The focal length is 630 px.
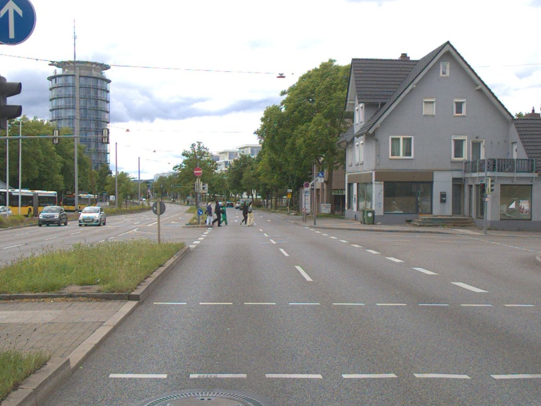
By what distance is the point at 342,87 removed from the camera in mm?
60057

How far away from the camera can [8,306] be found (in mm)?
9244

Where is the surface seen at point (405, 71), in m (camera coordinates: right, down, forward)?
(10.29, -9.56, 48.74)

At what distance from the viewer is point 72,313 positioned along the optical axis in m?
8.53

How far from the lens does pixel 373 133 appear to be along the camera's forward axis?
44.8m

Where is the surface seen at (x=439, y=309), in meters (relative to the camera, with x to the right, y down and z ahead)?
(2.56, 1.55, 9.71)

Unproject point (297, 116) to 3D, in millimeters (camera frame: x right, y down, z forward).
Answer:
(2591, -7842, 60677)

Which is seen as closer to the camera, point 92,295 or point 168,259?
point 92,295

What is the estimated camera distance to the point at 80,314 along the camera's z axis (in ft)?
27.7

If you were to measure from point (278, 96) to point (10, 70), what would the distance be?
191 ft

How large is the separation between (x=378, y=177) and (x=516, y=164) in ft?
29.1

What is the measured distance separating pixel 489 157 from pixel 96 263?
37126 mm

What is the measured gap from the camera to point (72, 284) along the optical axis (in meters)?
10.5

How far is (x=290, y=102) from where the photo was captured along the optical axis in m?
61.9

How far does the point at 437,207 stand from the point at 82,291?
1473 inches

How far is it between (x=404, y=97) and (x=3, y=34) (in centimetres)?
3876

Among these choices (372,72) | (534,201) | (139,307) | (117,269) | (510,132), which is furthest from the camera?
(372,72)

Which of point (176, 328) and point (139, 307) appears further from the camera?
point (139, 307)

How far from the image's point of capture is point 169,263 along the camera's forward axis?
14.3 metres

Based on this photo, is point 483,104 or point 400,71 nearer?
point 483,104

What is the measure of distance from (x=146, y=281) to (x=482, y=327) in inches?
220

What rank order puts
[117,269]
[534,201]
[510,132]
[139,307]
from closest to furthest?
[139,307] < [117,269] < [534,201] < [510,132]

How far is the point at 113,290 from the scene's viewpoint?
9823mm
